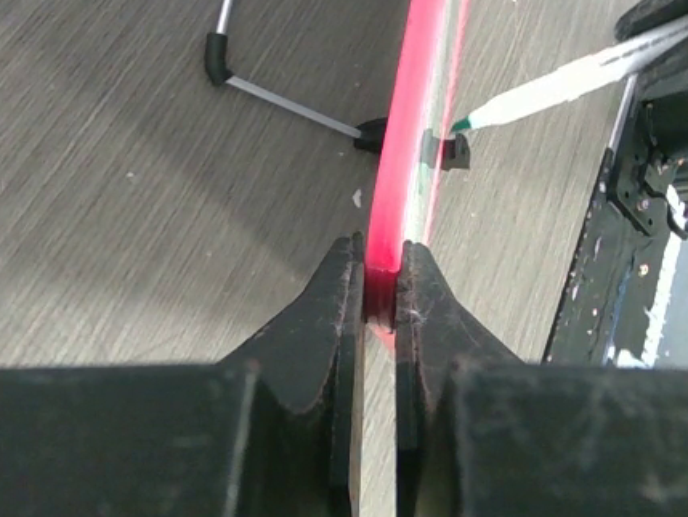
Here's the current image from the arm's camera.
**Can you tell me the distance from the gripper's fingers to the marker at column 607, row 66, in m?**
The marker at column 607, row 66 sits 0.089 metres from the gripper's fingertips.

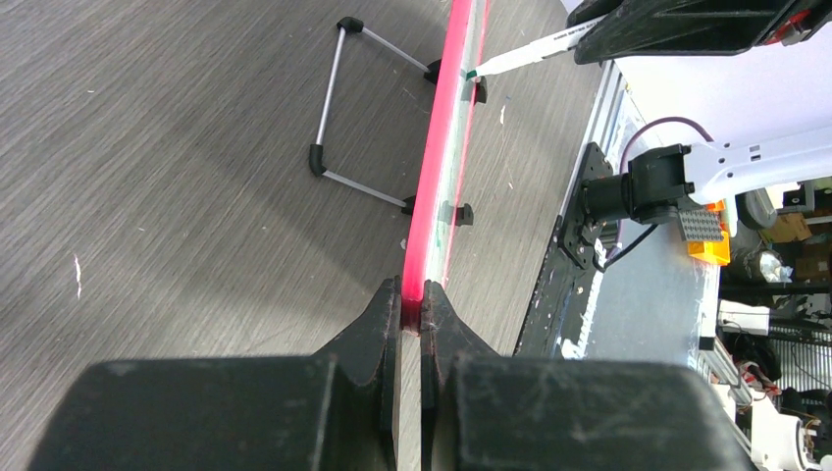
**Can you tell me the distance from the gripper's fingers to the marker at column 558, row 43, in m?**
The marker at column 558, row 43 sits 0.146 metres from the gripper's fingertips.

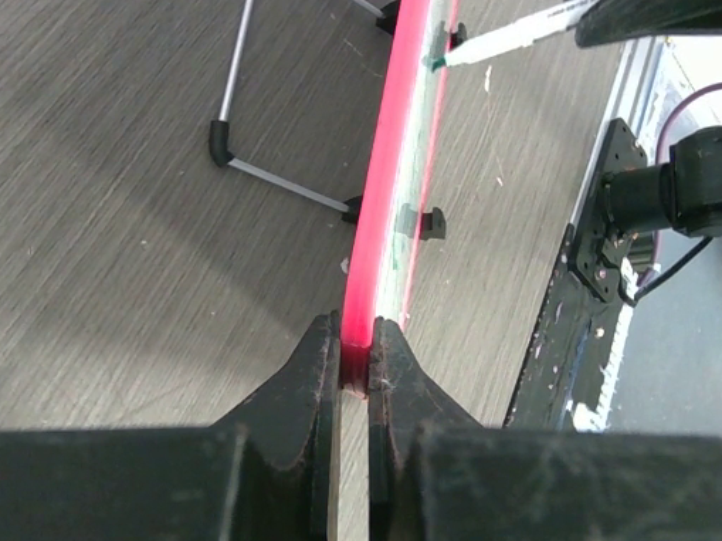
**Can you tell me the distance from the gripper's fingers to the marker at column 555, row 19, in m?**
The marker at column 555, row 19 sits 0.149 metres from the gripper's fingertips.

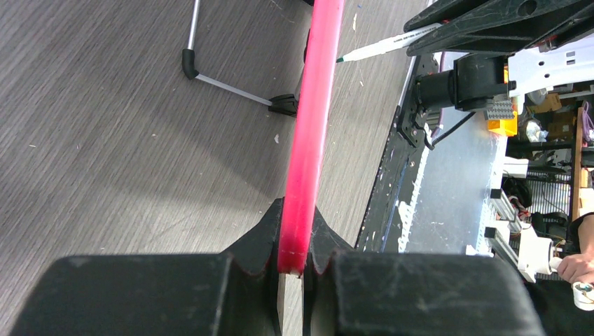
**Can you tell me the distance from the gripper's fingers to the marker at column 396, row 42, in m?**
The marker at column 396, row 42 sits 0.156 metres from the gripper's fingertips.

